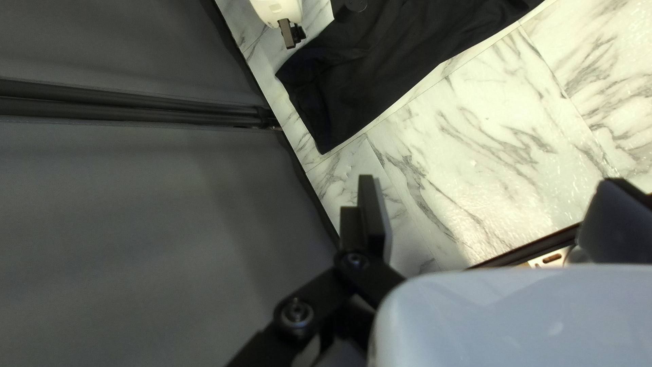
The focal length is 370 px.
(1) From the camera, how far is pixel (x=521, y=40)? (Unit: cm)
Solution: 56.9
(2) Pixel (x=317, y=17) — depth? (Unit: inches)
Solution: 28.6
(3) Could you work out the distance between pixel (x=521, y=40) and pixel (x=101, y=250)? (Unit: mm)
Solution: 652
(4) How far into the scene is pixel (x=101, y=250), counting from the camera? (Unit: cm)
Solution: 41.6
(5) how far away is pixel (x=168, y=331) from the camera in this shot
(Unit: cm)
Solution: 42.9
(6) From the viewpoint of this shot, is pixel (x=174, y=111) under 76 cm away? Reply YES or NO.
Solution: YES
